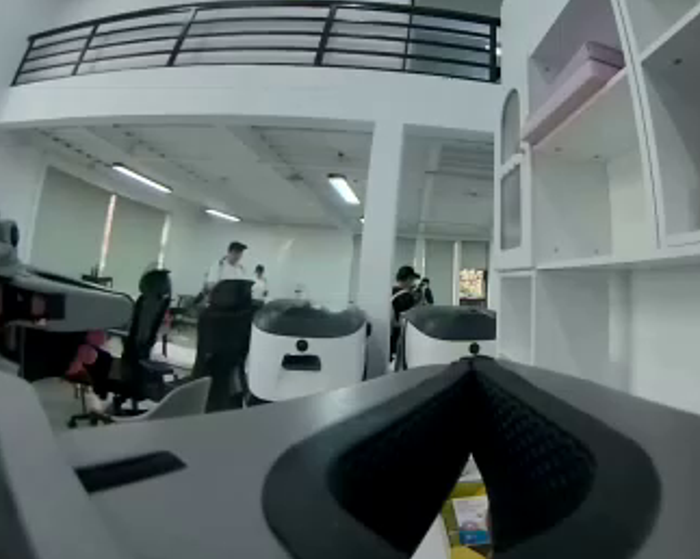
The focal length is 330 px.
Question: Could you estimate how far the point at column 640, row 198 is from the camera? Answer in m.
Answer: 0.561 m.

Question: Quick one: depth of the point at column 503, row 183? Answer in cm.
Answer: 90.9 cm.

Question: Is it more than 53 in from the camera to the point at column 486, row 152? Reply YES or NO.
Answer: YES.

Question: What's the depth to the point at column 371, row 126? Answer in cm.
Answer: 232.6 cm.

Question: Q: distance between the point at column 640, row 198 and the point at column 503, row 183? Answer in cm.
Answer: 43.1 cm.

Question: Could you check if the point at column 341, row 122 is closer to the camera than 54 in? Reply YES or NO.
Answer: NO.

